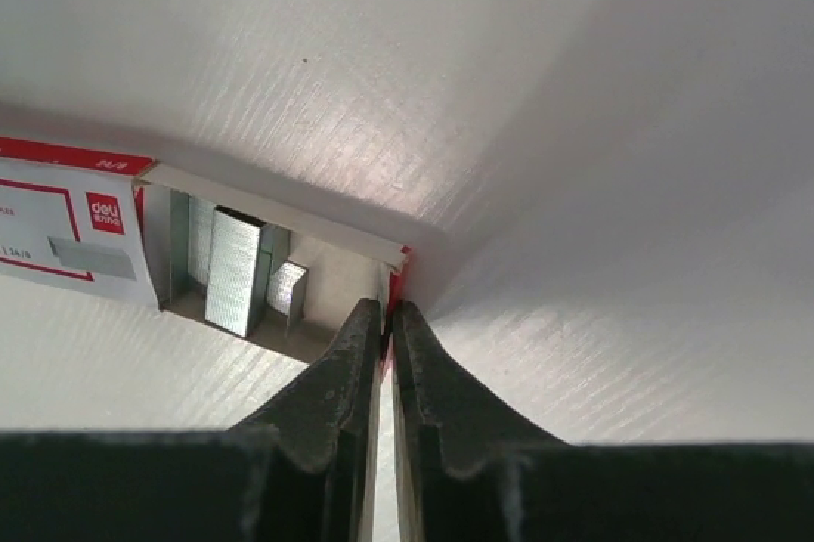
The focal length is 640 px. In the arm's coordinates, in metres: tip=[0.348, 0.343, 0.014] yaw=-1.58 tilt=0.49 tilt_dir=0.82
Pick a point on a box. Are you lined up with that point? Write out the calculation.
Box: at (53, 214)
Spot straight below the gripper: (388, 305)
Gap right in the image ≈ -0.084 m
Gap up in the image ≈ 0.015 m
Image right, in the arm's axes = (cos(yaw), sin(yaw)) = (cos(-1.58), sin(-1.58)) = (-0.009, -1.000)
Image up, in the arm's axes = (-sin(yaw), cos(yaw)) = (1.000, -0.009)
Move = gap right · image right + gap up · image up = -0.084 · (-0.009, -1.000) + 0.015 · (1.000, -0.009) = (0.016, 0.084) m
Target = tip + move = (0.348, 0.343) + (0.016, 0.084) = (0.364, 0.427) m
Length of the move = √(0.016² + 0.084²) = 0.086 m
Lined up (within 0.02 m)? 0.086 ≥ 0.02, so no
